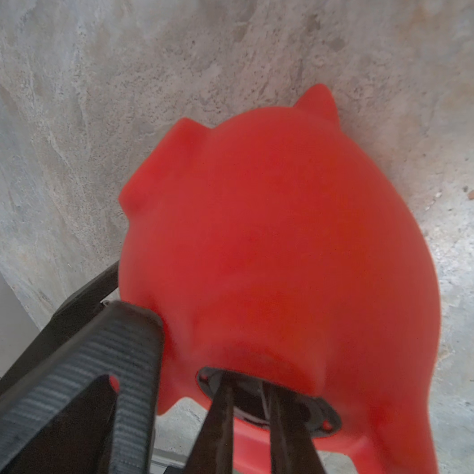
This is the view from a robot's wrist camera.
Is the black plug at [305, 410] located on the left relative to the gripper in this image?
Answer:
No
